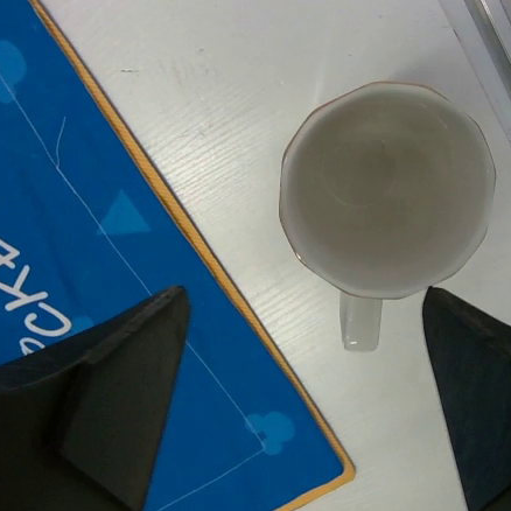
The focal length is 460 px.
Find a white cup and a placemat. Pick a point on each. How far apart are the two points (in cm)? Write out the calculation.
White cup: pixel (389, 174), depth ≈ 26.8 cm
Placemat: pixel (58, 224), depth ≈ 28.9 cm
Gap across the image ≈ 20.6 cm
Depth gap = 28.9 − 26.8 = 2.1 cm
Straight-line distance = √(gap across the image² + depth gap²) = √(20.6² + 2.1²) = 20.7 cm
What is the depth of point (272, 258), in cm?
29.6
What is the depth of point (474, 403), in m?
0.10
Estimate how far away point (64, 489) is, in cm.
7.7
